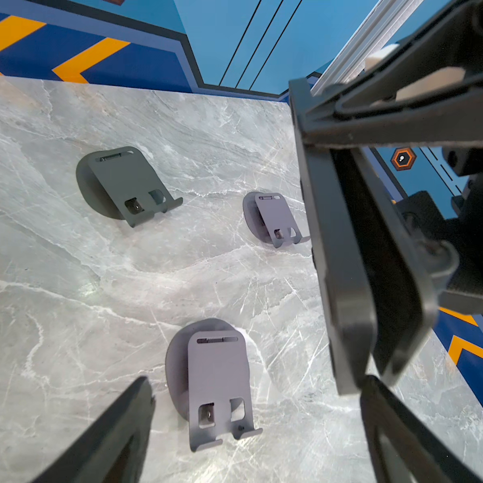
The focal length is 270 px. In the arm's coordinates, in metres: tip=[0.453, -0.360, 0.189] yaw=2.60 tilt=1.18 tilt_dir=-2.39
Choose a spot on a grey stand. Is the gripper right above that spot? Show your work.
Grey stand: at (206, 359)
Going straight down, the gripper lands at: (137, 421)
Offset right in the image ≈ 0.041 m
Offset up in the image ≈ 0.044 m
Image right, in the arm's axes = (cos(yaw), sin(yaw)) = (cos(2.60), sin(2.60)) = (-0.857, 0.516)
Image up, in the arm's axes = (-sin(yaw), cos(yaw)) = (-0.516, -0.857)
Move = offset right × image right + offset up × image up = 0.041 × (-0.857, 0.516) + 0.044 × (-0.516, -0.857) = (-0.058, -0.017) m
Target = tip + move = (0.453, -0.360) + (-0.058, -0.017) = (0.395, -0.377) m
Distance to move = √((-0.058)² + (-0.017)²) = 0.060 m
Lined up (within 0.02 m)? 0.060 ≥ 0.02, so no
